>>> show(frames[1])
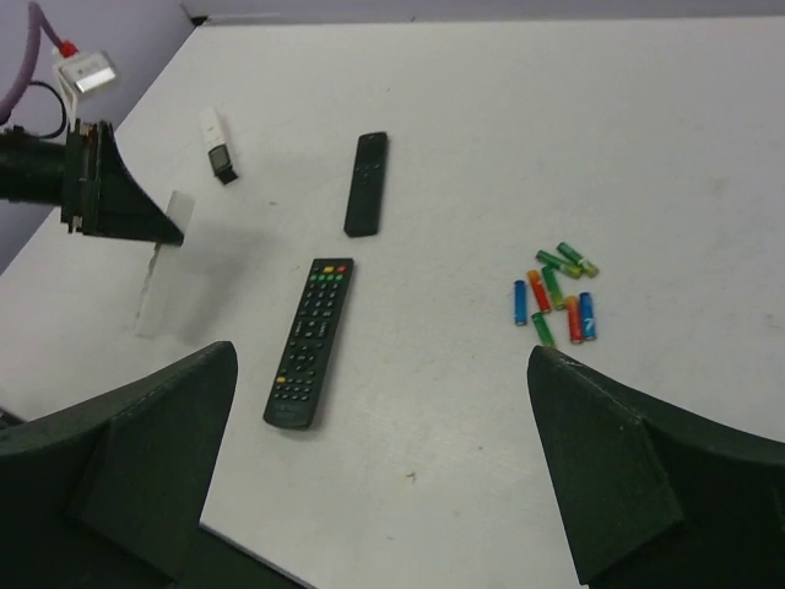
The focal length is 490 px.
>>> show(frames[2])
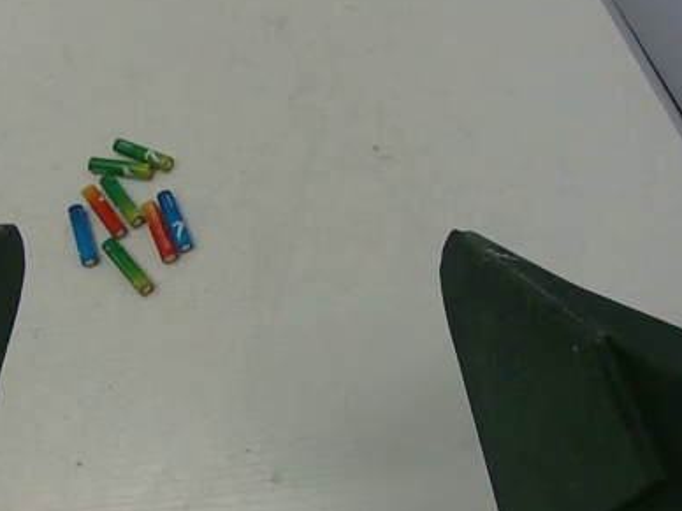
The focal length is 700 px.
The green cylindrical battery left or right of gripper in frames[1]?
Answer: right
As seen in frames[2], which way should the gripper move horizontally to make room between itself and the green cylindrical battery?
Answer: right
